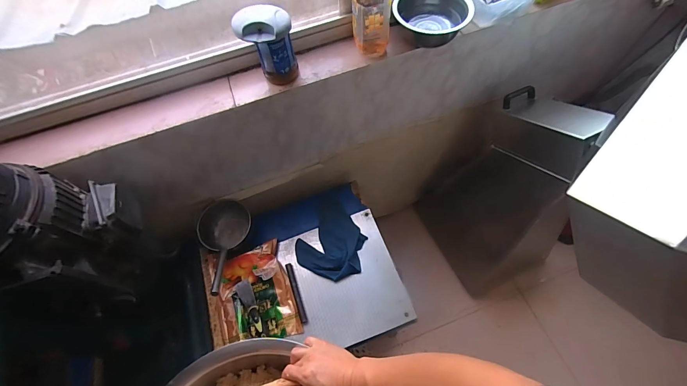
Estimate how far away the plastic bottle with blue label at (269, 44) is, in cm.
71.3
